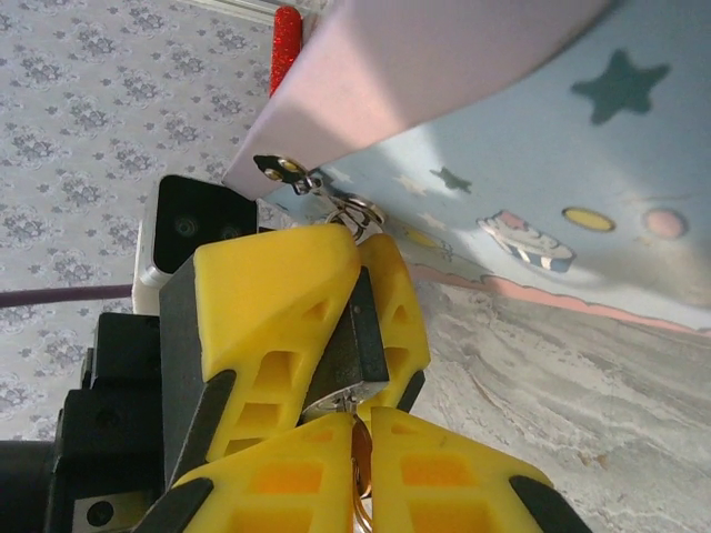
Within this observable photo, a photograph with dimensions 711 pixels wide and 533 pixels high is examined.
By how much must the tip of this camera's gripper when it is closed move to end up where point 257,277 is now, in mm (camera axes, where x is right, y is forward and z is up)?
(-23, 1, 33)

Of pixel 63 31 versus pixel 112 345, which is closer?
pixel 112 345

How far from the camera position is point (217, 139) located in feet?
2.32

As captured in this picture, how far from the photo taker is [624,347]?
139 millimetres

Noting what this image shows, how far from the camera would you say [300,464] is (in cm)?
7.1

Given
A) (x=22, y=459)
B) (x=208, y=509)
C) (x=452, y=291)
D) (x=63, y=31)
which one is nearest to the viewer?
(x=208, y=509)

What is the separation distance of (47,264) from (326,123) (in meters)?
0.69

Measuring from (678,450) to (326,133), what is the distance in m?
0.13

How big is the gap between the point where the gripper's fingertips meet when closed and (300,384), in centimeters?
1.7

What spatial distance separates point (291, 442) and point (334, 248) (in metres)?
0.04

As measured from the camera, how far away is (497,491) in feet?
0.20

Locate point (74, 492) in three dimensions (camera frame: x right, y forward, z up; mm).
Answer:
(-74, 113, -59)

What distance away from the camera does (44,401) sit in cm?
59.4

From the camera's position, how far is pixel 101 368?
0.415 ft

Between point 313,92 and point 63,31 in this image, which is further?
point 63,31

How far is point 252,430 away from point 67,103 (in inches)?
28.63

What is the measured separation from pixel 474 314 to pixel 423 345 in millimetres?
106

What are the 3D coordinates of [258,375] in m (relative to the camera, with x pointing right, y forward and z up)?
(-0.021, 0.094, -0.024)

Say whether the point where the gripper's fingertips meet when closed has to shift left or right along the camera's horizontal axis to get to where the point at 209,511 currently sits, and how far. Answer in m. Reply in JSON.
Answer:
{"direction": "left", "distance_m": 0.021}

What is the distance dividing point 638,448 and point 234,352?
0.418 feet

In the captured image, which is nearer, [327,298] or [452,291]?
[327,298]

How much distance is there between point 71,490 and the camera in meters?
0.11

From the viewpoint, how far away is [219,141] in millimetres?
710

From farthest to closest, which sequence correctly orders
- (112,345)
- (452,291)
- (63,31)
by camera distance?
(63,31) → (452,291) → (112,345)

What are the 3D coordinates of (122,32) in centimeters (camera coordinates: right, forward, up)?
(-36.5, 66.8, 36.5)

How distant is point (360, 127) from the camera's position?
0.06 metres

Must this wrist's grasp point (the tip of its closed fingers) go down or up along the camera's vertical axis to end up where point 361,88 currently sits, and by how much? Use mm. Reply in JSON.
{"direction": "up", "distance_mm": 57}
